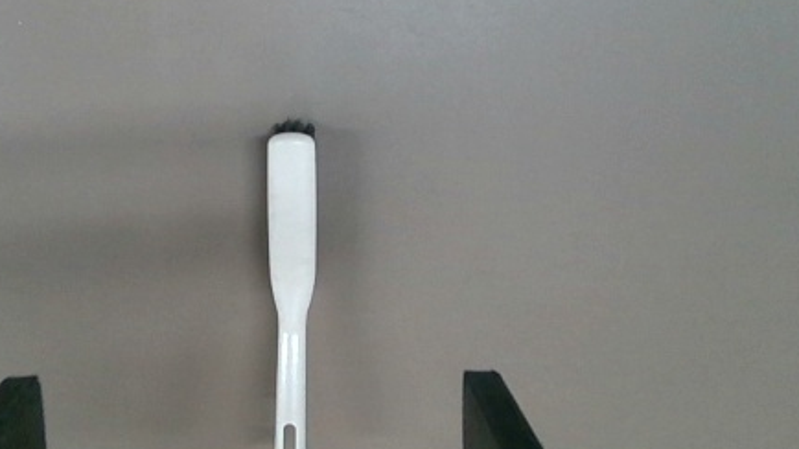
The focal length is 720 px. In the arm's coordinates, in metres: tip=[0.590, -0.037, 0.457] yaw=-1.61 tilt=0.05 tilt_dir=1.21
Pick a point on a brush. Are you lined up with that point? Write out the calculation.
Brush: pixel (289, 146)
Where the gripper would land: (307, 148)
Offset right in the image: about -0.014 m
Offset up in the image: about 0.001 m
Image right, in the arm's axes = (cos(yaw), sin(yaw)) = (cos(-1.61), sin(-1.61)) = (-0.039, -0.999)
Image up, in the arm's axes = (-sin(yaw), cos(yaw)) = (0.999, -0.039)
Move = offset right * image right + offset up * image up = -0.014 * (-0.039, -0.999) + 0.001 * (0.999, -0.039) = (0.002, 0.014) m
Goal = tip + move = (0.590, -0.037) + (0.002, 0.014) = (0.592, -0.023) m
Length of the move = sqrt(0.002^2 + 0.014^2) = 0.014 m
Lined up (within 0.02 m)? 0.014 < 0.02, so yes
